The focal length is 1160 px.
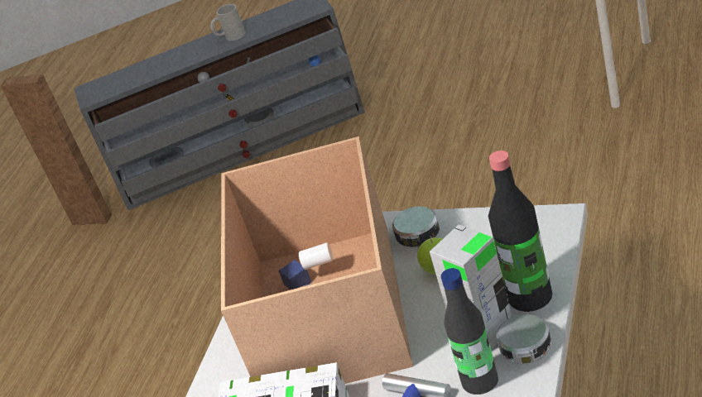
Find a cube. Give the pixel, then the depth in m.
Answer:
(294, 275), 2.129 m

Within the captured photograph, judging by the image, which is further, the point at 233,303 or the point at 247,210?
the point at 247,210

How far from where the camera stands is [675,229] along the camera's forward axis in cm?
322.8

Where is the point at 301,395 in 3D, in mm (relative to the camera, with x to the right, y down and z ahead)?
(-77, 310, 1831)

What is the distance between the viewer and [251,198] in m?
2.158

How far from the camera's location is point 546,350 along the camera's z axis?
1.866 meters

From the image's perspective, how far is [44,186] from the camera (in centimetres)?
427.4

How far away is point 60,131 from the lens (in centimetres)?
374.5

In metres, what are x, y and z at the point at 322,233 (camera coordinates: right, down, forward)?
(-0.054, 0.067, 2.220)

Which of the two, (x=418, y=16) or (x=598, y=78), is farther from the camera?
(x=418, y=16)

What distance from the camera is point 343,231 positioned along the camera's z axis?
2.223m

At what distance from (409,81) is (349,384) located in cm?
238.6

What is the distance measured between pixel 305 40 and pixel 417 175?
568mm

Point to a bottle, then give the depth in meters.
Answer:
[517, 241], 1.866 meters

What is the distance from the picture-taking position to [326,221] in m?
2.204

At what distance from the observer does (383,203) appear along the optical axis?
144.33 inches

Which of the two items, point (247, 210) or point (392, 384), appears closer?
point (392, 384)

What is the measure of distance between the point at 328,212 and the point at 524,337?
19.58 inches

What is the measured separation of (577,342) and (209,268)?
121.6cm
